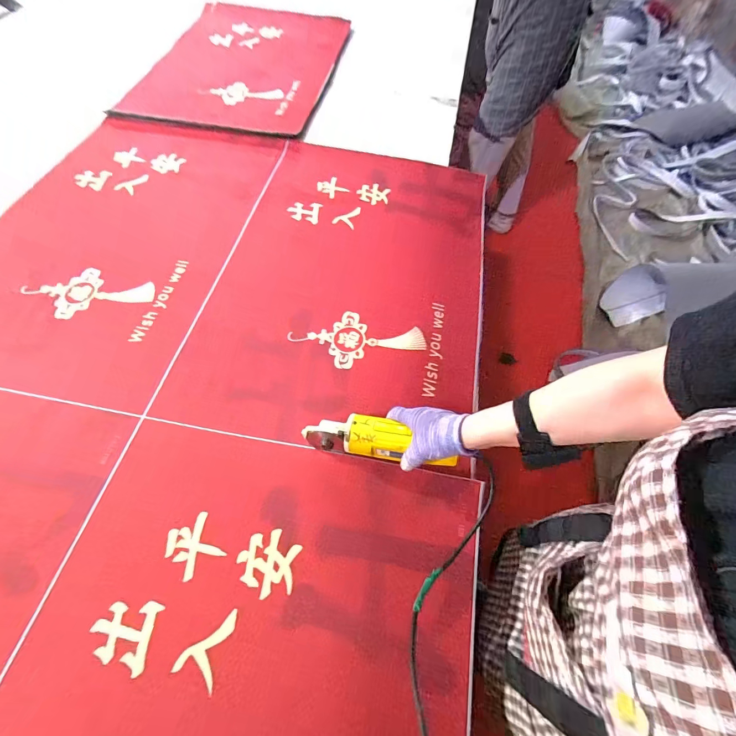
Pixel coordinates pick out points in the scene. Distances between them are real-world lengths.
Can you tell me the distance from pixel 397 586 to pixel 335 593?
0.090m

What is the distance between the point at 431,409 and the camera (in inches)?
20.20

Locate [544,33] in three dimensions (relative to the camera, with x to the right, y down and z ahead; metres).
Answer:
(0.553, -1.046, 1.096)

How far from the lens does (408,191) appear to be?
96.7cm

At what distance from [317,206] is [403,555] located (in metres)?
0.820

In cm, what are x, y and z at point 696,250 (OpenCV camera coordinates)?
(178.3, -63.8, 190.4)

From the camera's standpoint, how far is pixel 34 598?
477 mm

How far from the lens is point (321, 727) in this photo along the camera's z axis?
44.4 cm

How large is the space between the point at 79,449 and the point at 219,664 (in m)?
0.407

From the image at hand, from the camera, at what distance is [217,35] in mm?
1239

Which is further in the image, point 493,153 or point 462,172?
point 493,153

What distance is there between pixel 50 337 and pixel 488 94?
4.942 ft

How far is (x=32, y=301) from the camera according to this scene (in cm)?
72.6

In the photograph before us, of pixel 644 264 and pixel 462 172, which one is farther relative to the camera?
pixel 644 264

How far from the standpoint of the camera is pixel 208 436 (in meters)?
0.607

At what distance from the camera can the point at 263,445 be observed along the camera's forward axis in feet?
1.960

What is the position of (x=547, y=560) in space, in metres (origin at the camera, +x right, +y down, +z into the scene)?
(0.238, 0.257, 0.466)

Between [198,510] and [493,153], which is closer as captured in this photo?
[198,510]

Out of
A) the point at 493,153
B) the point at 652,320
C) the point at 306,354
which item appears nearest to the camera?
the point at 306,354

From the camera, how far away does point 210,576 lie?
1.656ft

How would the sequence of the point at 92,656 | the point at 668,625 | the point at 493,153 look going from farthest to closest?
1. the point at 493,153
2. the point at 92,656
3. the point at 668,625

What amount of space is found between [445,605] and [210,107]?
151.5 centimetres

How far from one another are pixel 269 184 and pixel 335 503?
2.587 ft
